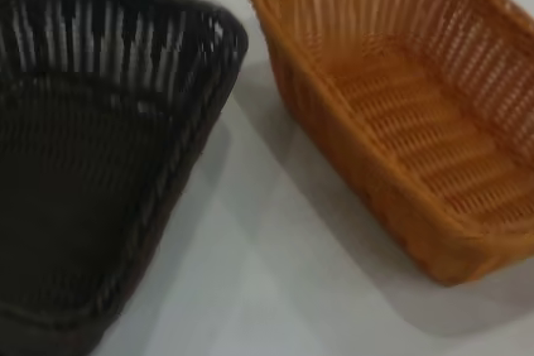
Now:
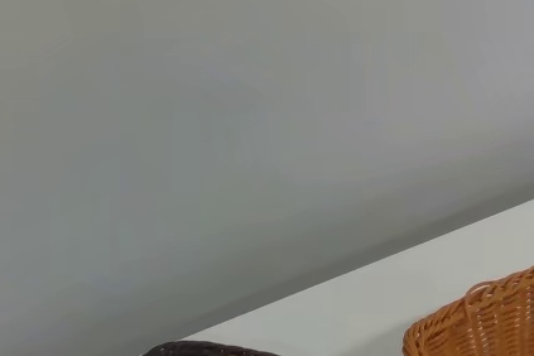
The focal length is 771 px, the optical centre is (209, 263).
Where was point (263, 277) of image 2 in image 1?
out of view
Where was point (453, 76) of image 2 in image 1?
out of view
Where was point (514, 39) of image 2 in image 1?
out of view
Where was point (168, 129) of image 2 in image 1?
out of view
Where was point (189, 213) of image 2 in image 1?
out of view
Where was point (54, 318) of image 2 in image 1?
out of view
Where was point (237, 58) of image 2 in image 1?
out of view
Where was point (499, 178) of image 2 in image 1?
out of view
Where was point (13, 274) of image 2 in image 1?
out of view
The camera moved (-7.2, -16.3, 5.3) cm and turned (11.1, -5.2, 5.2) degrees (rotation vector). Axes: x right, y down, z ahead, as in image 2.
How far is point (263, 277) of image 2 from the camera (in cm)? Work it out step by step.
Same point in image 1: out of view, so can't triangulate
Estimated depth ≈ 82.7 cm
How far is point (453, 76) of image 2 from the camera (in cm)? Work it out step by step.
Same point in image 1: out of view, so can't triangulate
Estimated depth ≈ 77.7 cm
